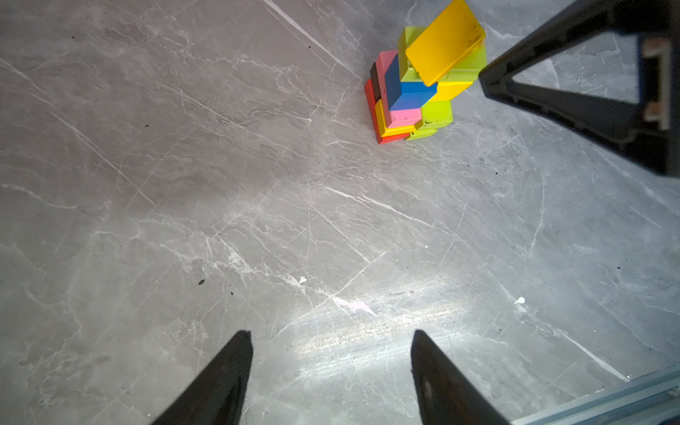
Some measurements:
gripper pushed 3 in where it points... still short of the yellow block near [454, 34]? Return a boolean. true
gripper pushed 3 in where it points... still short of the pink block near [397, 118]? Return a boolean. true
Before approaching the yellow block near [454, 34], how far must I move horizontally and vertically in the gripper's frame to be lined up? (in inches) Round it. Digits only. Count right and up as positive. [+3, +4]
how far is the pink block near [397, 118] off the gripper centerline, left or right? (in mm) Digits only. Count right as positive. +62
